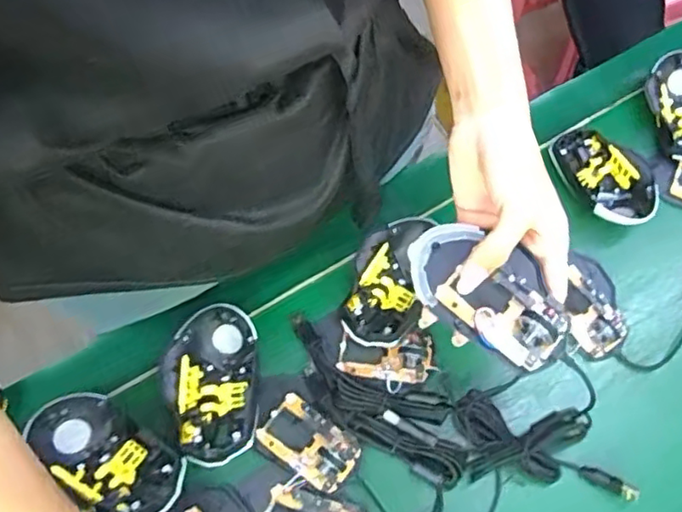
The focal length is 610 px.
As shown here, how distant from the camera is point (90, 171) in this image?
37.6 centimetres

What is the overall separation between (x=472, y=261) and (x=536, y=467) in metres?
0.213

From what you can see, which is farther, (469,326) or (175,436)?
(175,436)

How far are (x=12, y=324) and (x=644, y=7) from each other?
88.7cm

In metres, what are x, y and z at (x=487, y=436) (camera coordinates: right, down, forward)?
(0.121, 0.146, 0.497)

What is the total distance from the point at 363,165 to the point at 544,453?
0.274m

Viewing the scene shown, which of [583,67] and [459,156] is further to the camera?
[583,67]

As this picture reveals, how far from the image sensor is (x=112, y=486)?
1.713ft

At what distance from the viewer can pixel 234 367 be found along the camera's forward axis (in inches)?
21.69

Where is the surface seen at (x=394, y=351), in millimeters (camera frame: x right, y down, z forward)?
(50, 83, 545)

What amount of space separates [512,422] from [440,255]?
20.5cm

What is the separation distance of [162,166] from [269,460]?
27.0 cm

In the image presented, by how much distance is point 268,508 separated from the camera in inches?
20.28

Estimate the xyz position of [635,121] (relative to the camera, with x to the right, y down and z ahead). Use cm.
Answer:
(30.6, -13.9, 58.6)

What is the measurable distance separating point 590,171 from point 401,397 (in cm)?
28.5

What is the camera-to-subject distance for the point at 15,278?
1.468ft

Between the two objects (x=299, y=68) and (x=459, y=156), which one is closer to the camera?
(x=299, y=68)

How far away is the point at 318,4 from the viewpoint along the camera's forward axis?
1.069ft

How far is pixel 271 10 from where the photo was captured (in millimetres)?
308

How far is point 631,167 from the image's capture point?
0.549 meters

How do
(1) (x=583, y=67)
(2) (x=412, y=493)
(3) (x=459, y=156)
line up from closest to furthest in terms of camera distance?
(3) (x=459, y=156)
(2) (x=412, y=493)
(1) (x=583, y=67)

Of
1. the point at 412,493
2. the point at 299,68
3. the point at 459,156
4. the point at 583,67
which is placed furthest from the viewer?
the point at 583,67

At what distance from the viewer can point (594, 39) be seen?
85.0cm
